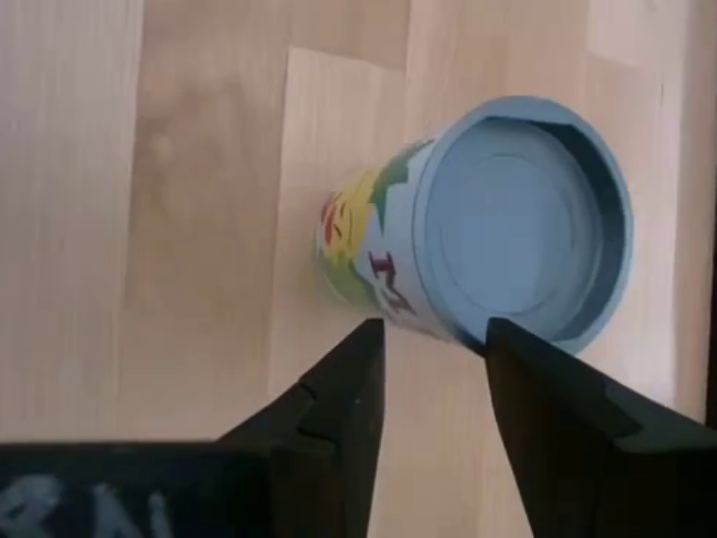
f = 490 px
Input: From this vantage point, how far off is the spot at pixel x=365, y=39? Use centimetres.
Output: Around 18.5 centimetres.
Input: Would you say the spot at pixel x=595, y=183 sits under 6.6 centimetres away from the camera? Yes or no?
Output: No.
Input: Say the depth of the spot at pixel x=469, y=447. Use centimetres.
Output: Around 20.2 centimetres.
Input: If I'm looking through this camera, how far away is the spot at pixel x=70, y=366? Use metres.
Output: Around 0.153 metres.
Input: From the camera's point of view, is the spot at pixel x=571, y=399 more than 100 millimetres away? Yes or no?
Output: No.
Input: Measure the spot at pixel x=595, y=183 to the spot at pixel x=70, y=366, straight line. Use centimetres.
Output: Around 16.1 centimetres.
